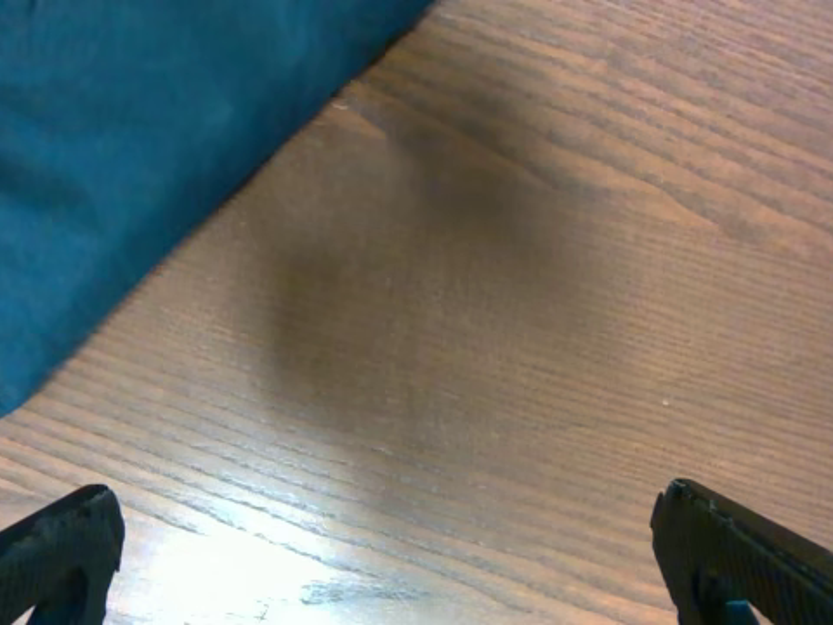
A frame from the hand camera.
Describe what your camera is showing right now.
A piece of blue fabric lies at the upper left of a brown wood-grain surface, with dark gripper fingertips at the lower corners and a bright reflection near the bottom.
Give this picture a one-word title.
Woodgrain
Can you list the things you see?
A blue cloth, a wooden surface and two dark gripper fingers.
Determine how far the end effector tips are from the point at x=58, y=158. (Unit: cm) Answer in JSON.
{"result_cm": 18.4}
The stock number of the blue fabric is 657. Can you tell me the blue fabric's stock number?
It's 657.
